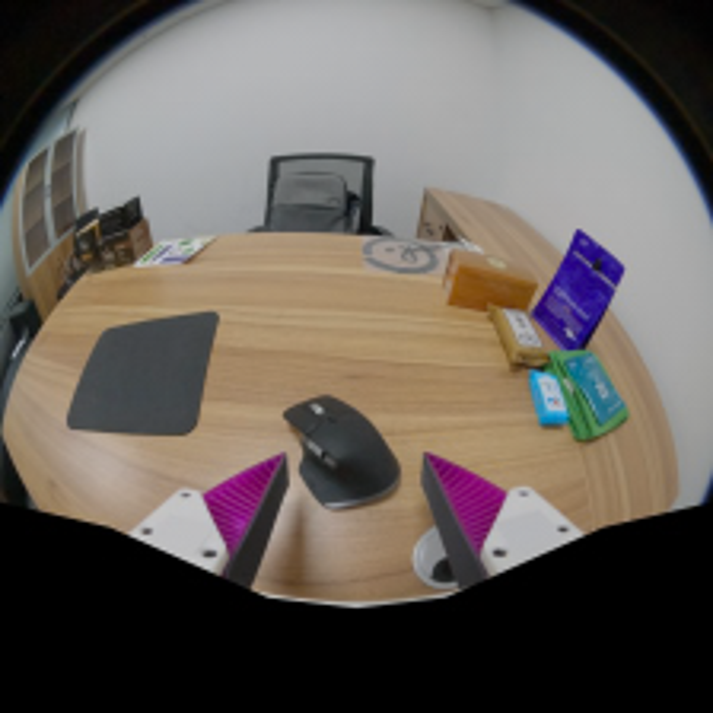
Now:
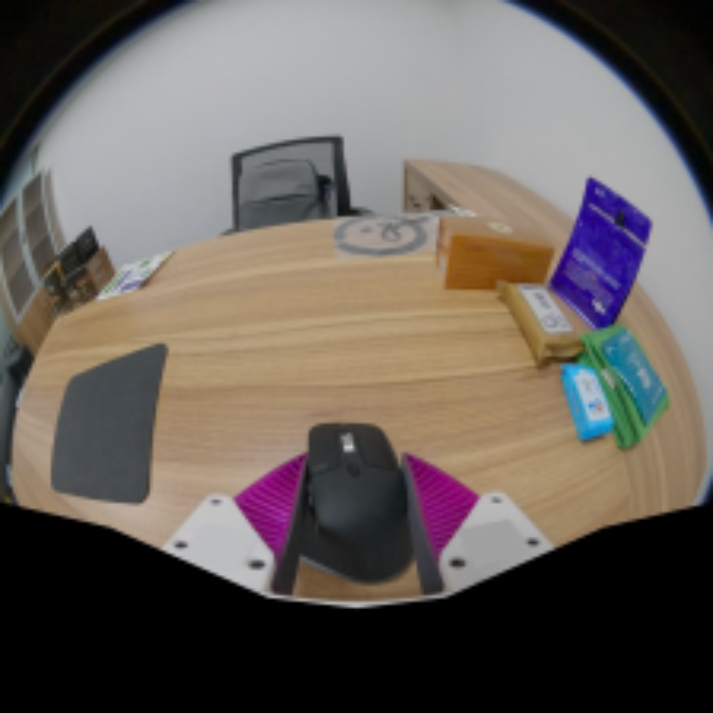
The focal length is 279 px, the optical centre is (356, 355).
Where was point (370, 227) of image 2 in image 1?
[393, 248]
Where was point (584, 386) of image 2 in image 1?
[545, 386]
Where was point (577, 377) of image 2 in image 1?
[541, 380]
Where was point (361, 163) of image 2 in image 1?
[384, 184]
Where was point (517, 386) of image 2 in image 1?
[493, 379]
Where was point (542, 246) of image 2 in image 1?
[528, 281]
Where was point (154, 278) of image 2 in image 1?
[198, 257]
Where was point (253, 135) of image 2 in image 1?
[288, 139]
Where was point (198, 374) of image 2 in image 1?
[251, 338]
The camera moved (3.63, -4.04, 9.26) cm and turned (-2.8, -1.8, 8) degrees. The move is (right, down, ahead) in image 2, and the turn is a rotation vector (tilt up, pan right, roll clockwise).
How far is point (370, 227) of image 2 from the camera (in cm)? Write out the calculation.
Match in image 1: (393, 248)
Lens distortion: too large to triangulate
Depth ≈ 46.2 cm
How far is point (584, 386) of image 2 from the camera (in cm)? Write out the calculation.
Match in image 1: (545, 386)
Lens distortion: too large to triangulate
Depth ≈ 20.4 cm
